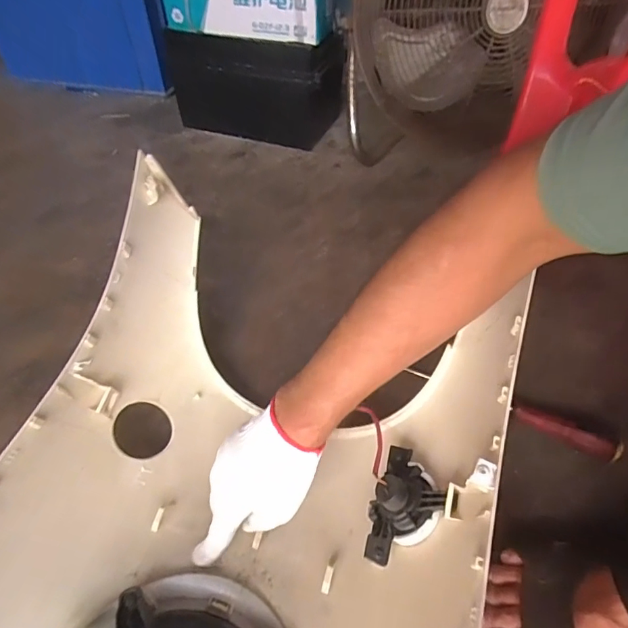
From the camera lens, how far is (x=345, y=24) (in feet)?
2.64

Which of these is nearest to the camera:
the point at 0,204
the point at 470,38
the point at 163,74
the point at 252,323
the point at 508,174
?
the point at 508,174

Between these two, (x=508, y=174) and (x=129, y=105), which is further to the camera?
(x=129, y=105)

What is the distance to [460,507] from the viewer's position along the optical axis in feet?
1.21

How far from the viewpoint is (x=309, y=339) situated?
615 millimetres

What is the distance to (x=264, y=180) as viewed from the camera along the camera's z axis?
0.92 meters

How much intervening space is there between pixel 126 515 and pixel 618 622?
42.3 centimetres

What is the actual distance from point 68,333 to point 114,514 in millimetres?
314

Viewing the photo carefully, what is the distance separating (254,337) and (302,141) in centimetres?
65.9

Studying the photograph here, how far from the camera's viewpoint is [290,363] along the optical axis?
23.05 inches

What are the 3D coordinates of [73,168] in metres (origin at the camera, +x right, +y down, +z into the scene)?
(-0.523, -0.316, 0.973)

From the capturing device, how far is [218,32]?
2.941ft

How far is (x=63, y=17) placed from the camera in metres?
1.12

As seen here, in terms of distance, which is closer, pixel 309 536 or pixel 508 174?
pixel 508 174

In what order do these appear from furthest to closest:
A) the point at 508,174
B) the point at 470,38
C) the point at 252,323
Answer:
the point at 470,38 > the point at 252,323 > the point at 508,174

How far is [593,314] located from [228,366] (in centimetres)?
53.6

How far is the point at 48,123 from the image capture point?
44.36 inches

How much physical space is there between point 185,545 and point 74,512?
105 mm

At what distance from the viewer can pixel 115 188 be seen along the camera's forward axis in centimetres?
89.3

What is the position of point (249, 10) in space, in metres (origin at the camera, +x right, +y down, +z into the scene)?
(-0.122, -0.575, 0.848)

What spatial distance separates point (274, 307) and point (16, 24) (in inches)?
44.50

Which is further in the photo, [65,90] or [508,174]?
[65,90]

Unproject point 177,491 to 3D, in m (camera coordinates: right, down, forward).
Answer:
(-0.140, 0.182, 0.461)
